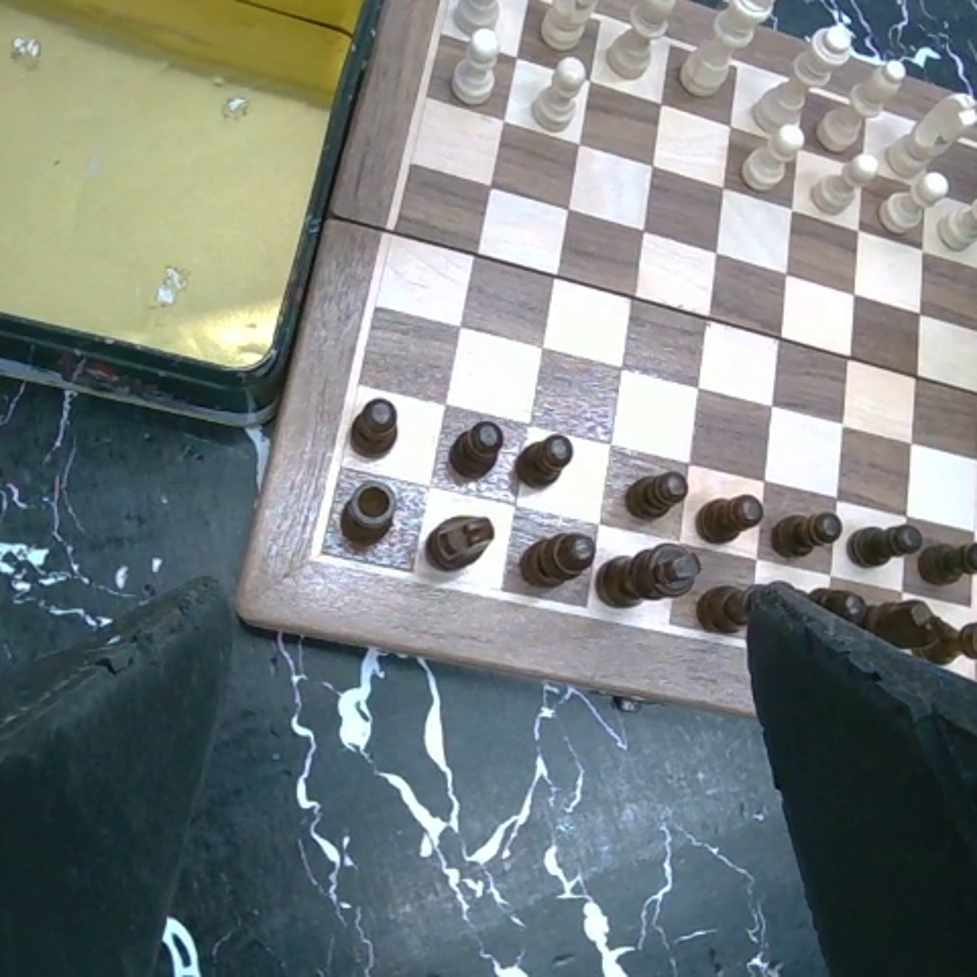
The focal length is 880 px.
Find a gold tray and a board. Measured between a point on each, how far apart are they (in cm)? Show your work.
Gold tray: at (23, 157), depth ≈ 31.3 cm
Board: at (454, 334), depth ≈ 31.2 cm
Offset across the image ≈ 16.8 cm
Depth offset = 31.3 - 31.2 = 0.1 cm
Total distance = √(offset across the image² + depth offset²) = √(16.8² + 0.1²) = 16.8 cm
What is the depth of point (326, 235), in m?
0.309
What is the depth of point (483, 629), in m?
0.294
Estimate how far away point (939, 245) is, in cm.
37.0
